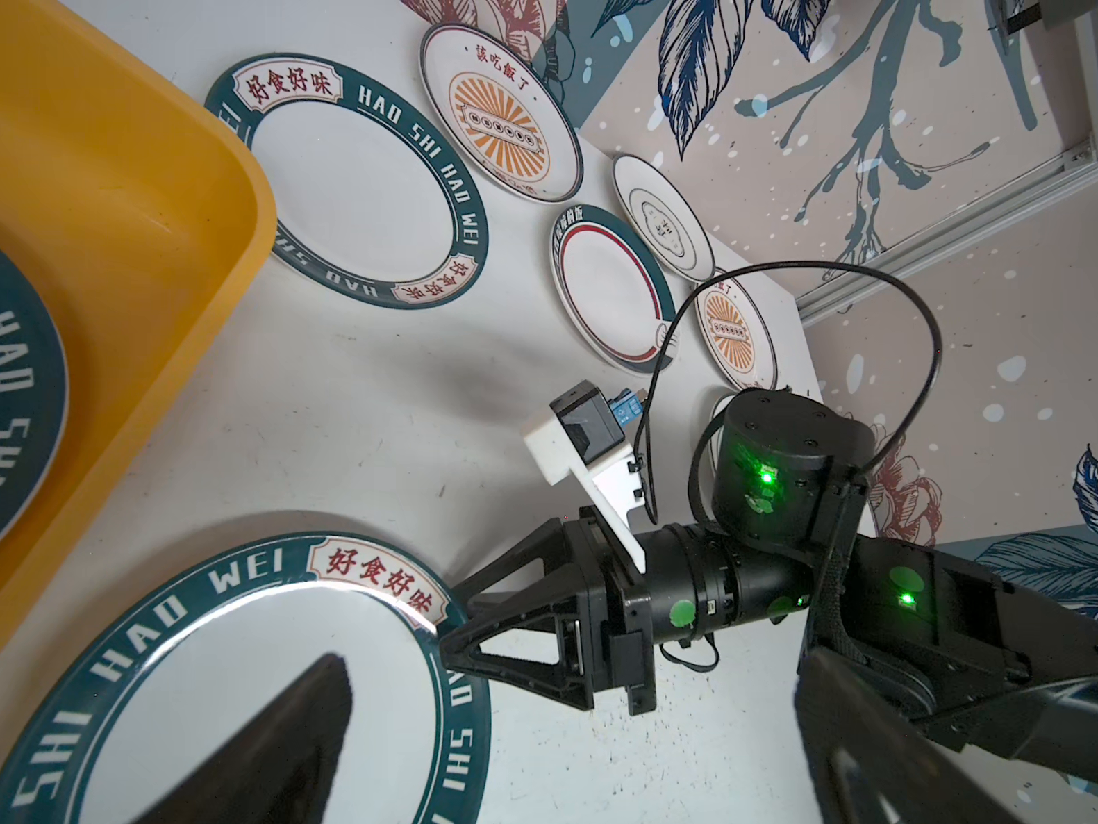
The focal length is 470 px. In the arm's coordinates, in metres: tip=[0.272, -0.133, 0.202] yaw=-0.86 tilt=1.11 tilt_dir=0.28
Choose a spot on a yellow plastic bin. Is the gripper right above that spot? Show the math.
Yellow plastic bin: at (57, 143)
Where the gripper would land: (309, 680)
Offset right in the image ≈ -0.159 m
Offset up in the image ≈ 0.202 m
Image right, in the arm's axes = (cos(yaw), sin(yaw)) = (cos(-0.86), sin(-0.86)) = (0.652, -0.758)
Image up, in the arm's axes = (-sin(yaw), cos(yaw)) = (0.758, 0.652)
Move = offset right × image right + offset up × image up = -0.159 × (0.652, -0.758) + 0.202 × (0.758, 0.652) = (0.049, 0.252) m
Target = tip + move = (0.272, -0.133) + (0.049, 0.252) = (0.321, 0.119) m
Length of the move = √(0.049² + 0.252²) = 0.257 m
Lined up (within 0.02 m)? 0.257 ≥ 0.02, so no
